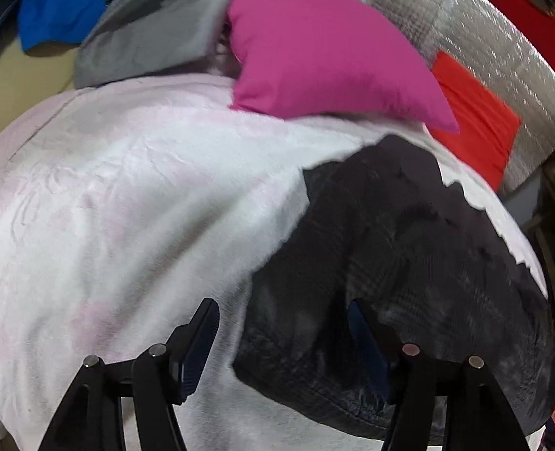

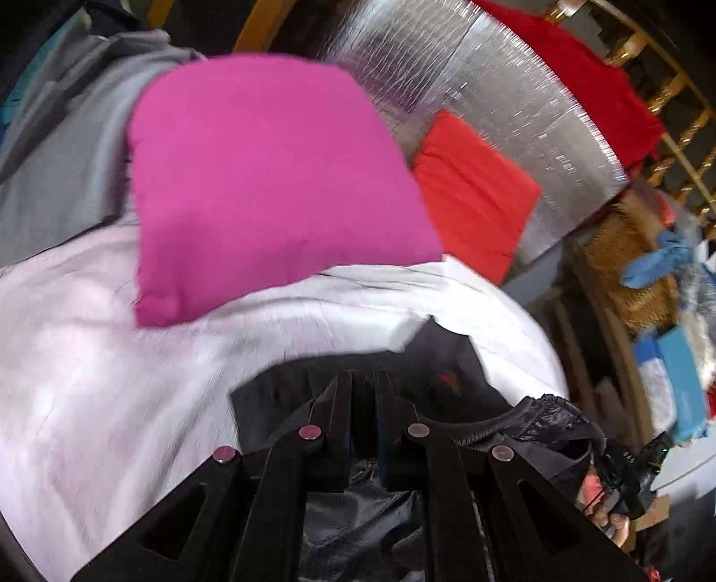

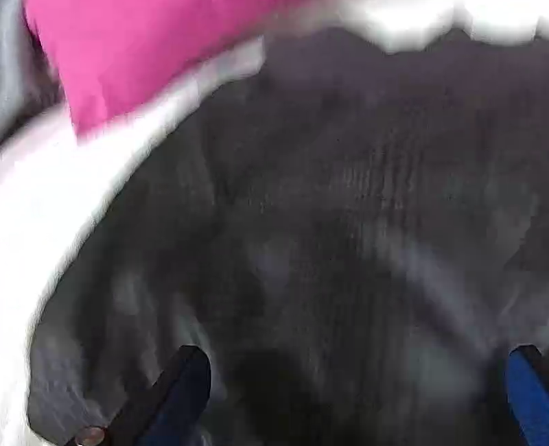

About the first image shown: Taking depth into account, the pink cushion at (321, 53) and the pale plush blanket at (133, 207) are 11.3 in apart.
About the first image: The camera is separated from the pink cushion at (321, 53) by 10.1 in.
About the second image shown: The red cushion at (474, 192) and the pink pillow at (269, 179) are 22.9 in apart.
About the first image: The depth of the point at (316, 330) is 3.9 in.
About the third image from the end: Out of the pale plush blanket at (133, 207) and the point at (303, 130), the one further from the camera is the point at (303, 130).
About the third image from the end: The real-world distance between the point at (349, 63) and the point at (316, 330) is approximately 12.6 in.
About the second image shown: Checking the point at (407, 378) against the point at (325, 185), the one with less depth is the point at (325, 185).
